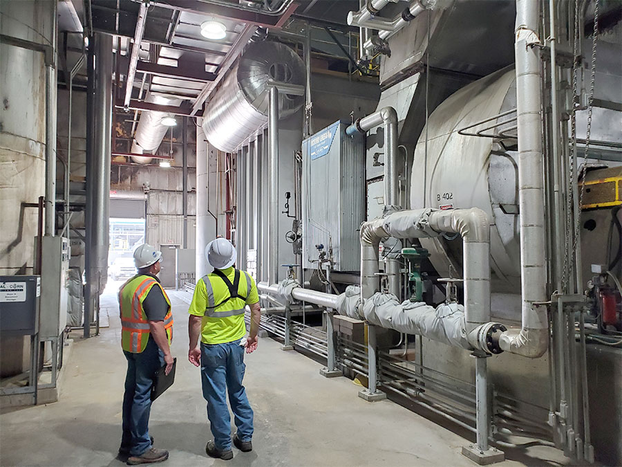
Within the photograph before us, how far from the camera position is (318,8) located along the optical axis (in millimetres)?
8039

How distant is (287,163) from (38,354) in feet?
15.6

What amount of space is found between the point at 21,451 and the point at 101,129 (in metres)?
6.06

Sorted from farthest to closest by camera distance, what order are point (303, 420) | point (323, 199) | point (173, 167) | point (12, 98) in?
point (173, 167) > point (323, 199) > point (12, 98) > point (303, 420)

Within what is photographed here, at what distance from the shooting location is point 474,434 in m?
3.83

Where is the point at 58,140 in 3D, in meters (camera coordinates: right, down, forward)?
(-4.59, -1.68, 8.55)

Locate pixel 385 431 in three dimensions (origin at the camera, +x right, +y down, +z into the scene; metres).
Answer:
(0.61, 1.63, 3.88)

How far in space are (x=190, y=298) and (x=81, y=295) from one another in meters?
4.75

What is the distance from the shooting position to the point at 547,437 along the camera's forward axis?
11.9ft

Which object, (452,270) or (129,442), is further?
(452,270)

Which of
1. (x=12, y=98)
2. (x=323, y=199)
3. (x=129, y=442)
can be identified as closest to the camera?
(x=129, y=442)

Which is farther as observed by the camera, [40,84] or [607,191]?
[40,84]

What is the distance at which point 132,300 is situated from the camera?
11.1 feet

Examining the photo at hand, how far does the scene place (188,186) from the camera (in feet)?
60.3

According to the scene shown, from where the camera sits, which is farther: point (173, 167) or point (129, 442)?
point (173, 167)

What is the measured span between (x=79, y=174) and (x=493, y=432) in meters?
8.38

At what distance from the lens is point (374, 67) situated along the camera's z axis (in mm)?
8312

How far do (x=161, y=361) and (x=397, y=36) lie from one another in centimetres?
454

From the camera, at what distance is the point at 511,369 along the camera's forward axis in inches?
152

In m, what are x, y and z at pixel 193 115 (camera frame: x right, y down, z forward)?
(-2.66, -2.67, 10.61)

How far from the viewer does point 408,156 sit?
18.2ft

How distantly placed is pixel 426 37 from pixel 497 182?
2.07 m

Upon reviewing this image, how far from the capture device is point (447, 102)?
5113 mm
